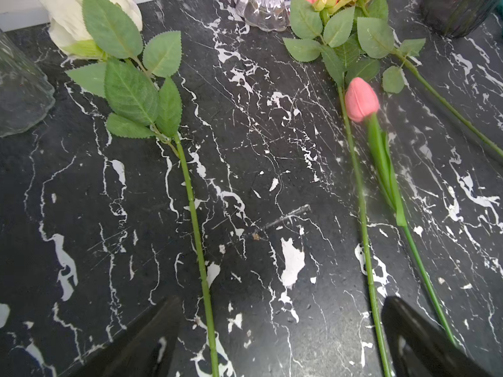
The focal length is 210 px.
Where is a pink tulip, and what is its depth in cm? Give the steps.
Position in the image: (361, 100)
Opposite edges: (349, 84), (368, 115)
Size in the image = sqrt((368 - 349)^2 + (115 - 84)^2) = 36 px
True size: about 4.0 cm
Distance from the camera = focal length * true size / size in the image = 210 * 4.0 / 36 = 23.3 cm
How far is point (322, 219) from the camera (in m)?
0.224
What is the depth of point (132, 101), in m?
0.200
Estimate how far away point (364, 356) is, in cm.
19.2
